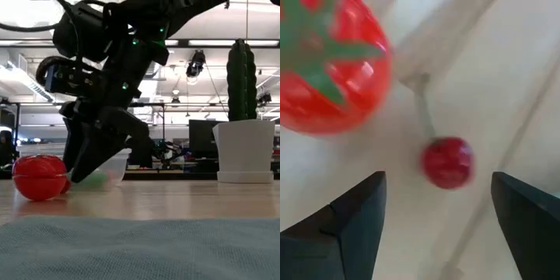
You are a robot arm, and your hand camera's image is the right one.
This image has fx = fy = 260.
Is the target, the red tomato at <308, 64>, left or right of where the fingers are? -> Should be left.
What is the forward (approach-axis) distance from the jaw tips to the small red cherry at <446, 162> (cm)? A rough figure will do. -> Roughly 2 cm ahead of the tips.
